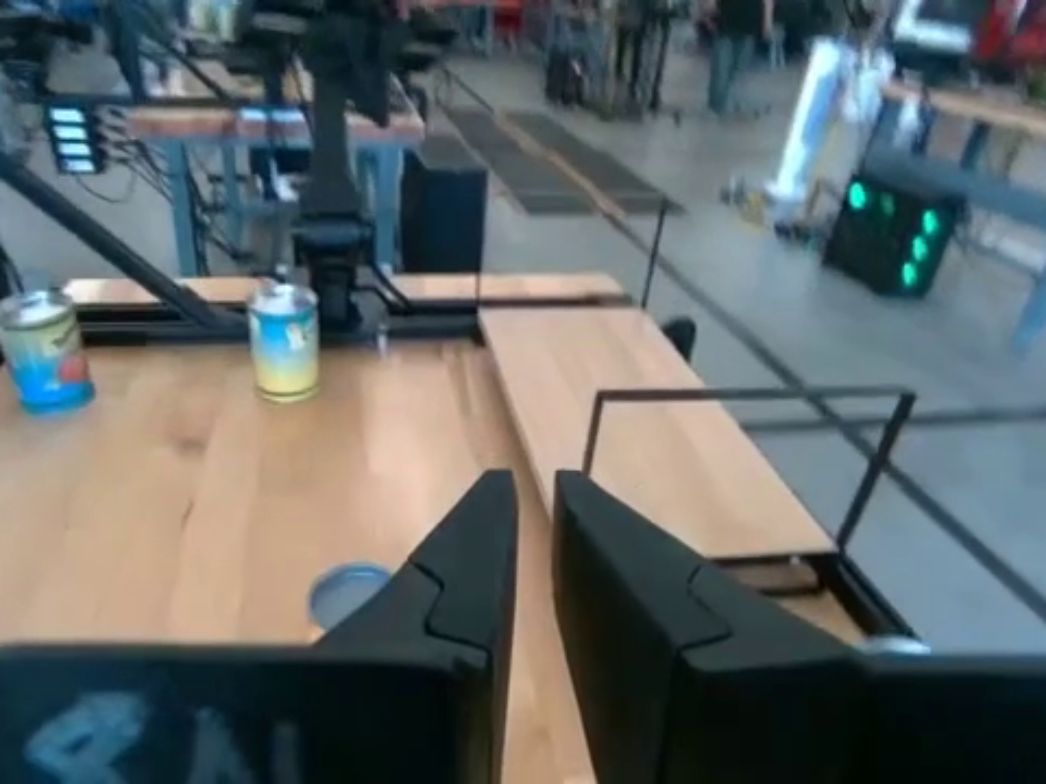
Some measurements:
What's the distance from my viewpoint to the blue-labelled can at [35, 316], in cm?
62.6
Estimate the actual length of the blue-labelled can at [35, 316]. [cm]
11.0
